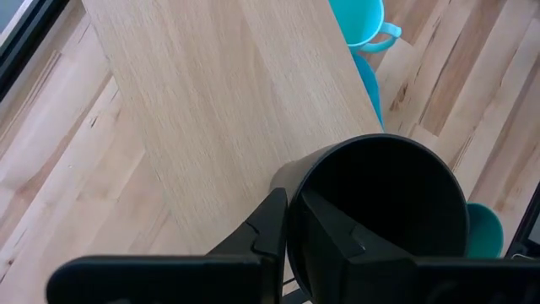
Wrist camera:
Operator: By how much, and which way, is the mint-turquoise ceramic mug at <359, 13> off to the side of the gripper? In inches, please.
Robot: right by 3.8 inches
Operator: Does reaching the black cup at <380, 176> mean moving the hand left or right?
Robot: right
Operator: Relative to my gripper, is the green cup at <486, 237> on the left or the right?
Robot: right
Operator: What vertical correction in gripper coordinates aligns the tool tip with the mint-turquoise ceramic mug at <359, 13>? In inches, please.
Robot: up by 4.1 inches
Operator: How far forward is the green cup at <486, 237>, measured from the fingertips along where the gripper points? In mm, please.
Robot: roughly 170 millimetres
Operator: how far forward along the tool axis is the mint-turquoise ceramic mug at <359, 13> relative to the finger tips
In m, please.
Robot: roughly 0.280 metres
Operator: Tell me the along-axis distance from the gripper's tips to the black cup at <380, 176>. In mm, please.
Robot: roughly 30 millimetres
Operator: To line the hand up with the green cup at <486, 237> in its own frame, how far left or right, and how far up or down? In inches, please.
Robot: right by 9.5 inches, down by 5.7 inches
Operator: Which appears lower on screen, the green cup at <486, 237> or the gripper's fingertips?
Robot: the green cup at <486, 237>
